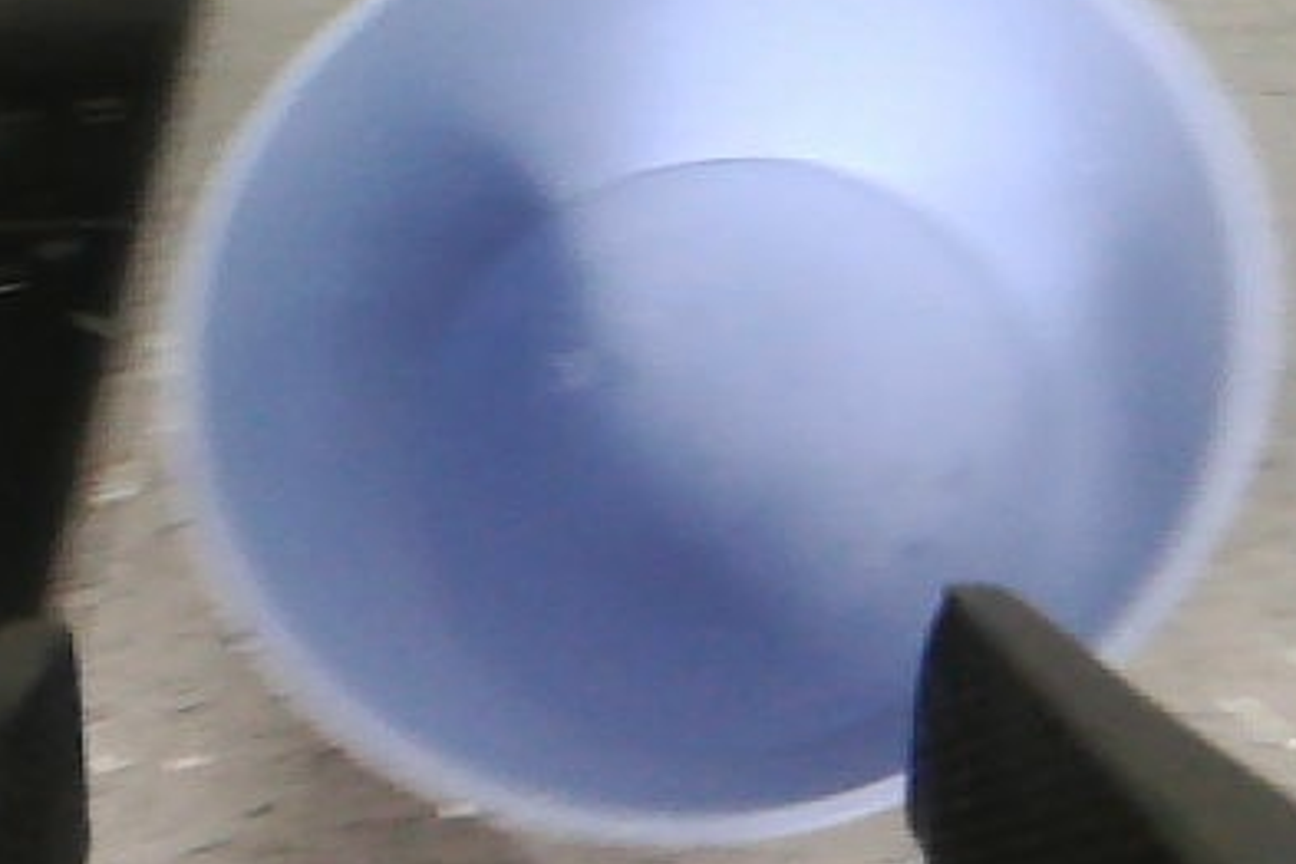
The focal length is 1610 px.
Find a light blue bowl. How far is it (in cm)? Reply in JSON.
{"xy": [753, 252], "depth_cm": 28.6}
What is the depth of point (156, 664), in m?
0.288
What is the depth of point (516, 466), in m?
0.280
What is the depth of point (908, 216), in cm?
27.0
